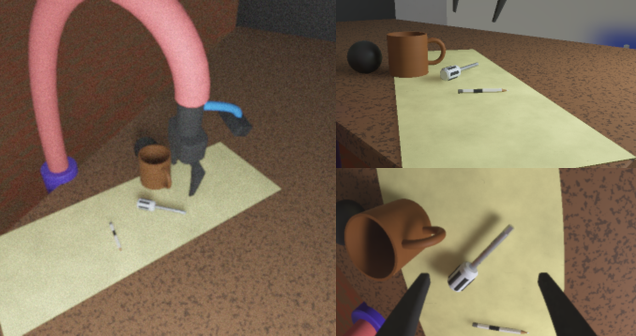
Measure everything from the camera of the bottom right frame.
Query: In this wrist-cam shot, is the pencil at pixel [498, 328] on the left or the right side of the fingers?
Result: Right
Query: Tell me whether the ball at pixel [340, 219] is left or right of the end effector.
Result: Left
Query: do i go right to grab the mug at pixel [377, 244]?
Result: No
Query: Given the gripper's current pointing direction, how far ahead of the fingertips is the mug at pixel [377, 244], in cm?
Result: Around 11.8 cm
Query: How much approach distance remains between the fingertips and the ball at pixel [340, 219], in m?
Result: Around 0.104 m
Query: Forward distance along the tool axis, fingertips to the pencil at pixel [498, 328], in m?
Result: Around 0.091 m
